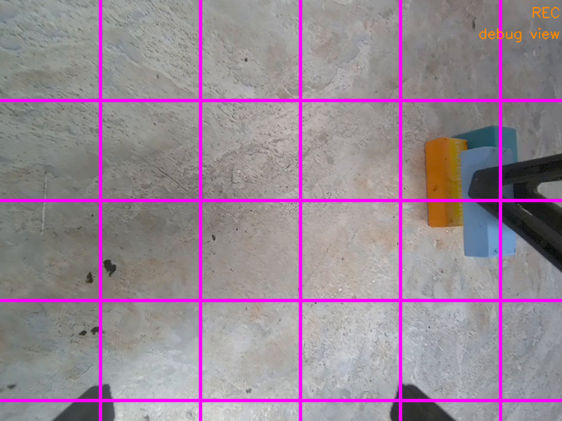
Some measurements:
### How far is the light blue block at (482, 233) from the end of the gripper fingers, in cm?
The gap is 17 cm.

